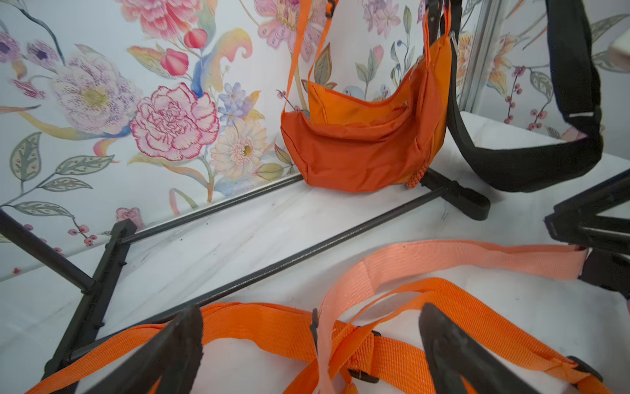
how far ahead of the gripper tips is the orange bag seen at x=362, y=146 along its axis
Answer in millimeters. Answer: 314 mm.
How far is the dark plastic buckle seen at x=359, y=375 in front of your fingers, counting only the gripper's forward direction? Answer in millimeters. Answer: 42 mm.
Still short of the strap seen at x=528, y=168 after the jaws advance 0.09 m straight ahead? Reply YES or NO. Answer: YES.
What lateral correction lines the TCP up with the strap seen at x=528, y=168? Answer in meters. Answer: Right: 0.266 m.
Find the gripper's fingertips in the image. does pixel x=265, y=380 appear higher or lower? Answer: Lower.
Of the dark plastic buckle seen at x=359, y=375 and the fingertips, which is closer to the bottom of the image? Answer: The dark plastic buckle seen at x=359, y=375.
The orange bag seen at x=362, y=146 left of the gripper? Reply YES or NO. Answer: NO.
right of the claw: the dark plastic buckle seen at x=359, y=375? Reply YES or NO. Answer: YES.
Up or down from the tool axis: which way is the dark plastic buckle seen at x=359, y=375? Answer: Down.
